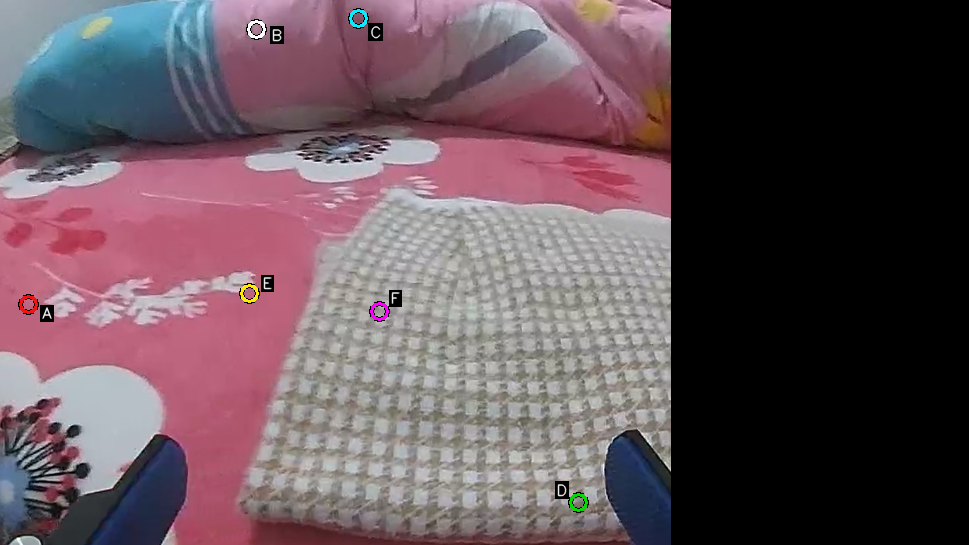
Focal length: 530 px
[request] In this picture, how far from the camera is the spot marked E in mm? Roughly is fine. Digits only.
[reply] 395
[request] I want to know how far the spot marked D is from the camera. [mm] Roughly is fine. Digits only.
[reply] 199
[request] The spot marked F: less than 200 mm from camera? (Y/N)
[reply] N.
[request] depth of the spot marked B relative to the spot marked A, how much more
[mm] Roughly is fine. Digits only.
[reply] 253
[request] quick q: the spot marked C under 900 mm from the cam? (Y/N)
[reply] Y.
